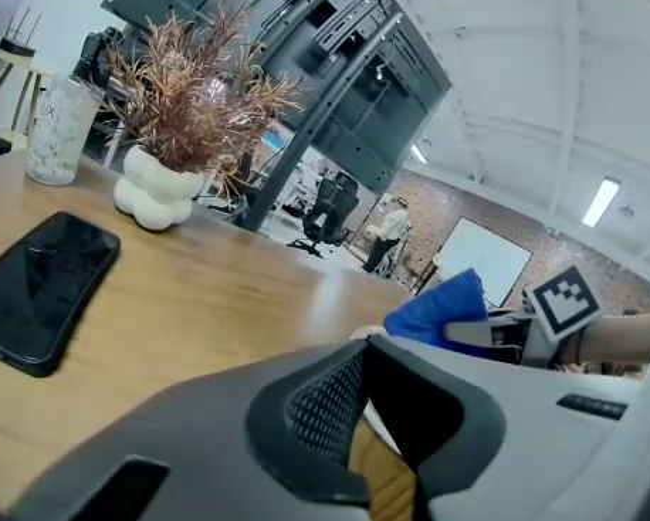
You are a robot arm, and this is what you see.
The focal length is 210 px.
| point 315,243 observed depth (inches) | 96 |
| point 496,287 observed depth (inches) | 88 |
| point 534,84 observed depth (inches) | 39 |
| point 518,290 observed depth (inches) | 96 |
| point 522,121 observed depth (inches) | 58 |
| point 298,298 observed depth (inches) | 13 |
